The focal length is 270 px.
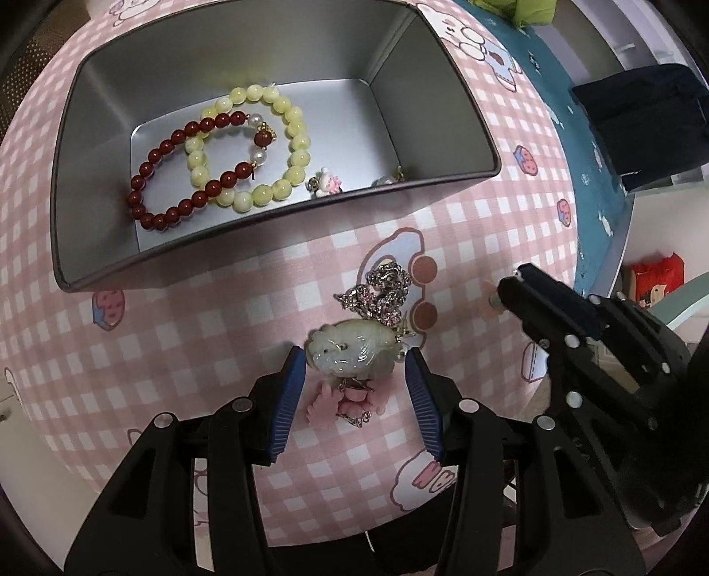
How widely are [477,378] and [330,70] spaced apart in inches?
8.29

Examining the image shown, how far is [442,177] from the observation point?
0.071 m

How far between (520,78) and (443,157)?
0.772 feet

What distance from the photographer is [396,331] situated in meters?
0.142

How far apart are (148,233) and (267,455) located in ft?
0.362

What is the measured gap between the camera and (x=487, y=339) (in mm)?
163

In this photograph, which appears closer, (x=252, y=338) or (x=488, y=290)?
(x=252, y=338)

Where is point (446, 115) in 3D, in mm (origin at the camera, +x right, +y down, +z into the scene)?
(38, -70, 92)

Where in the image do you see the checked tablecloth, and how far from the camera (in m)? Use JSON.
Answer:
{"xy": [177, 336], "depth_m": 0.107}

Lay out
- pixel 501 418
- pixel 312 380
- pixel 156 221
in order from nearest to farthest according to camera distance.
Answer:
1. pixel 501 418
2. pixel 156 221
3. pixel 312 380

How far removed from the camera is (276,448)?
0.226 feet

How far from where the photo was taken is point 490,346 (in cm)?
16.4

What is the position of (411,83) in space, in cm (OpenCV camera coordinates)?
(2.7, -9.6, 10.2)

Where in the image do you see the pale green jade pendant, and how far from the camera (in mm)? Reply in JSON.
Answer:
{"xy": [352, 349], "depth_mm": 129}

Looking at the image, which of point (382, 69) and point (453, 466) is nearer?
point (382, 69)

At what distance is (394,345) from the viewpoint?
0.450 ft

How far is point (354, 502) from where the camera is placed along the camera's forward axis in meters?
0.134

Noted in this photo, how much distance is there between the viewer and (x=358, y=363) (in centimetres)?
12.9

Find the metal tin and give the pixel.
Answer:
(283, 239)

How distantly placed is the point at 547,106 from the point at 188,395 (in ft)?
1.329
